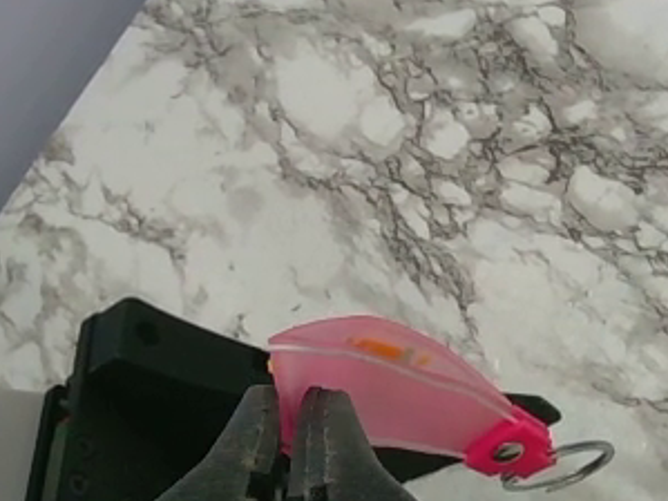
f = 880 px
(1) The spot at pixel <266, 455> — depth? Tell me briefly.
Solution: Maybe 11.0 cm.
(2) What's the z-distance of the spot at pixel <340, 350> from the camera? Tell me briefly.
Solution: Close to 17.7 cm.
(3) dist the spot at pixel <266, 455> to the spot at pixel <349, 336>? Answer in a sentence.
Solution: That's roughly 7.2 cm.
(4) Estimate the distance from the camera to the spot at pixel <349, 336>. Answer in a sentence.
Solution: I'd say 18.0 cm.
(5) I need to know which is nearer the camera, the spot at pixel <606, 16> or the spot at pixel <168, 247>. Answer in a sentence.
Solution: It looks like the spot at pixel <606, 16> is nearer.
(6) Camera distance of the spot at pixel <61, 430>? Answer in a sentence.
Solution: It's roughly 21.1 cm from the lens.
